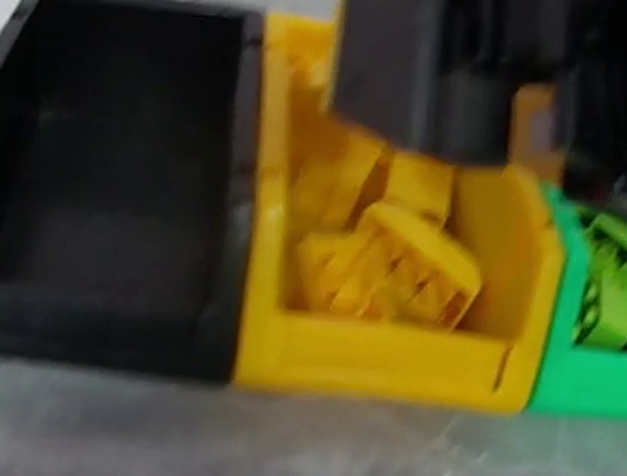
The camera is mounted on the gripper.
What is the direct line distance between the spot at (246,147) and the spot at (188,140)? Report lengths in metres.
0.121
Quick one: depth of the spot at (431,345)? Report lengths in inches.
10.6
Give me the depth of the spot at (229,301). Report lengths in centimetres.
25.0
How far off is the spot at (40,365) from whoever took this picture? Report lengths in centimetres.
27.1
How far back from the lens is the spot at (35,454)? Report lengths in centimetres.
24.6
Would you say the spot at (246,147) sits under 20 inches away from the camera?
yes
